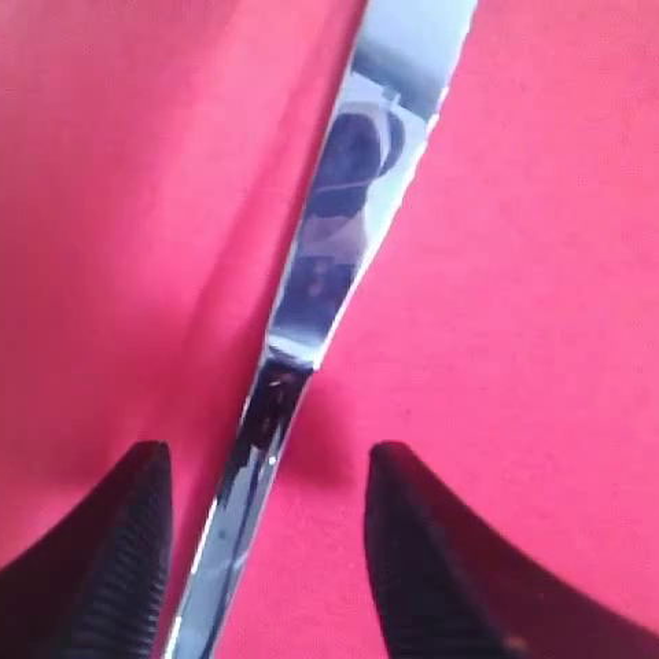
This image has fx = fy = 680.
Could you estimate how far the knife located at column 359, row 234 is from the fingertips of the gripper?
Around 48 millimetres to the knife located at column 359, row 234.
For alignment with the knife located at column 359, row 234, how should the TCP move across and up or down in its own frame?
You'd move 15 millimetres right and 43 millimetres up.
